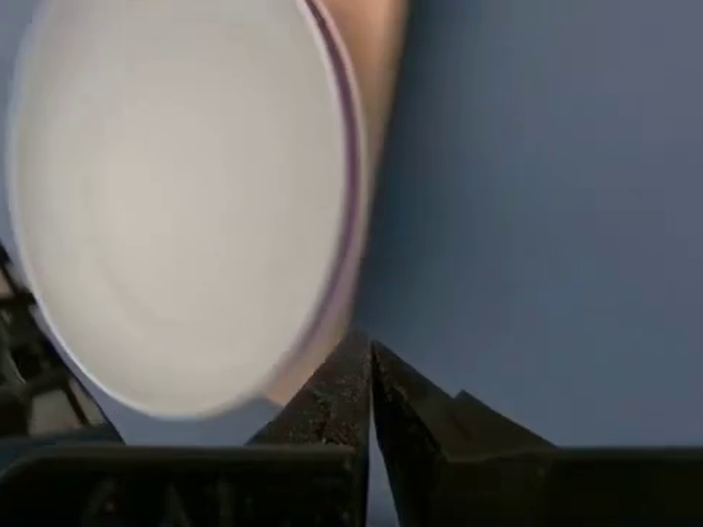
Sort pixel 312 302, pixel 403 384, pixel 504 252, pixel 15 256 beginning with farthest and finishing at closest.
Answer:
pixel 15 256, pixel 504 252, pixel 312 302, pixel 403 384

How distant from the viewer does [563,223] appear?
0.193 meters

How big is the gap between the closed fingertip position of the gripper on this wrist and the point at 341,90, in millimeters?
92

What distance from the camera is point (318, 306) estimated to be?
0.575 ft

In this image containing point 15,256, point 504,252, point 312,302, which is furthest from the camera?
point 15,256

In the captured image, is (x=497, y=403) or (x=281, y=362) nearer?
(x=281, y=362)

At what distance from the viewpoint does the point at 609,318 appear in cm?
19.0

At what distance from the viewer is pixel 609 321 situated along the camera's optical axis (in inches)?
7.49

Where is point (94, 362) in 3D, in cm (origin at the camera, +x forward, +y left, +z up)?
(22.2, 12.6, -4.9)

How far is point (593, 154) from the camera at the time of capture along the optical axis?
0.185 meters

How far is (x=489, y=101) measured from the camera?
0.657 feet

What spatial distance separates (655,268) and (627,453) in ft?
0.559

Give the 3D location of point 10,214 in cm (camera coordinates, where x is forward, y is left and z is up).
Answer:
(41.9, 32.1, 4.6)

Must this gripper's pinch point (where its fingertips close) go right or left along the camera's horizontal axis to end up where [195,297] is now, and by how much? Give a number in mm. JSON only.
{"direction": "left", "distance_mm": 72}

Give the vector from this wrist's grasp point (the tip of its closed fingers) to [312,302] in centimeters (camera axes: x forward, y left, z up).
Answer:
(6.5, 1.6, 0.5)

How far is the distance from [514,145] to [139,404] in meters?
0.195

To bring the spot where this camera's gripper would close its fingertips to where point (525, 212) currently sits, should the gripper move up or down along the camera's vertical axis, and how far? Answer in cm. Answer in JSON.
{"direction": "up", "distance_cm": 4.0}

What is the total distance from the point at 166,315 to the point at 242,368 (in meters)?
0.055

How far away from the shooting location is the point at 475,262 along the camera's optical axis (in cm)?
21.2

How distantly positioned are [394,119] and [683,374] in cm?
15.2

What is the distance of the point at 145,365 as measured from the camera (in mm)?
214

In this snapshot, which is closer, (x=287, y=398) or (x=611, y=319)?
(x=611, y=319)

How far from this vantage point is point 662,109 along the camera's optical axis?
17.4cm

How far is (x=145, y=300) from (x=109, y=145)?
0.077 metres

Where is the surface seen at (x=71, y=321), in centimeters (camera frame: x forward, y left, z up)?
(23.0, 14.3, -3.0)

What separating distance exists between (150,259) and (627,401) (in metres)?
0.214

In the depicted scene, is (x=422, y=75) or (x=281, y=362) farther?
(x=422, y=75)
